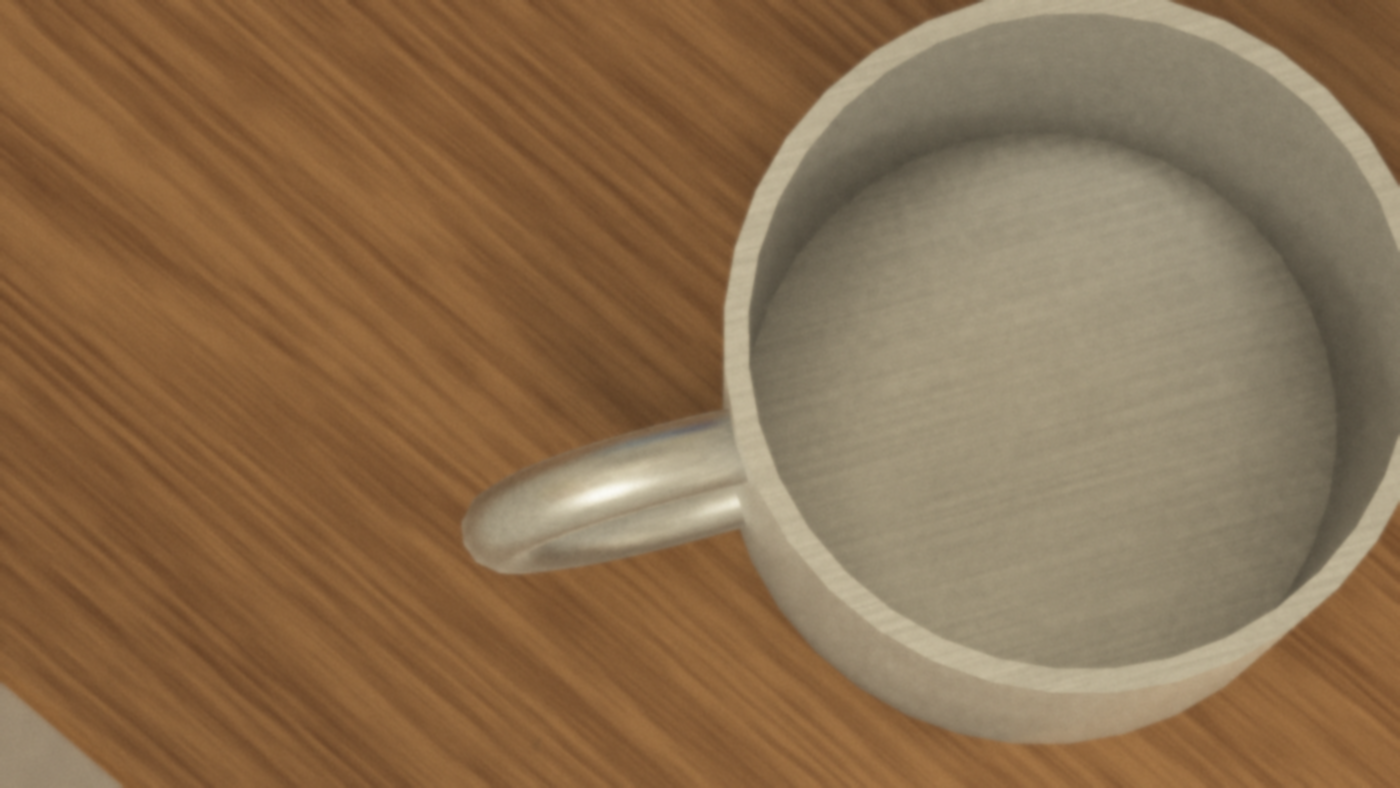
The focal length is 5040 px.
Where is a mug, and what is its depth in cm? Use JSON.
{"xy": [1033, 374], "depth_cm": 70.2}
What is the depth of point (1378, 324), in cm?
65.3
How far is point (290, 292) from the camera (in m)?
0.71
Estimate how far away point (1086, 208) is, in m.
0.71
